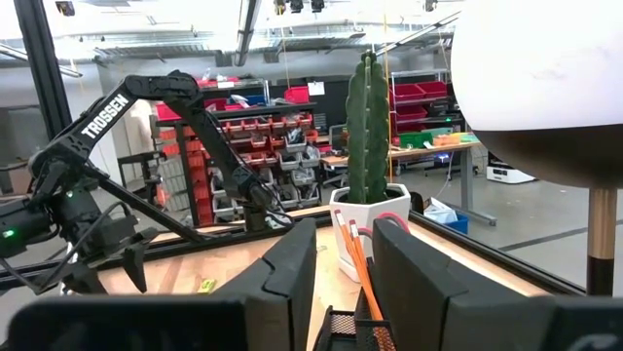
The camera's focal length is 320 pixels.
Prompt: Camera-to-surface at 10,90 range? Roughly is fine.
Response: 191 inches

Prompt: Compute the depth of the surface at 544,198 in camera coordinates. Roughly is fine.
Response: 132 inches

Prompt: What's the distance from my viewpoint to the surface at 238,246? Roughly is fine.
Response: 29 inches

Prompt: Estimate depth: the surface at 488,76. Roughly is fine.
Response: 8 inches

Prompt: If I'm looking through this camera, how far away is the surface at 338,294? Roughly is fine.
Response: 19 inches

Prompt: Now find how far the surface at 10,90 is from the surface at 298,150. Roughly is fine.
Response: 210 inches

